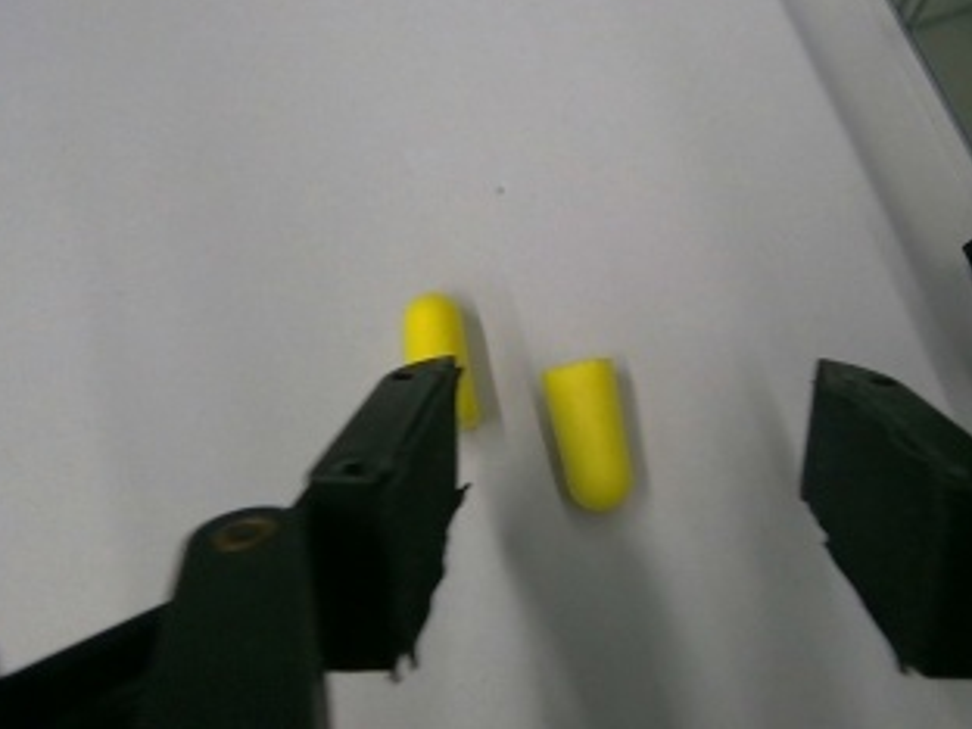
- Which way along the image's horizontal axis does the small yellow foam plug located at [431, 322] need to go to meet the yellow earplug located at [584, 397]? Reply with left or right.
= right
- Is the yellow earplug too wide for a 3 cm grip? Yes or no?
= no
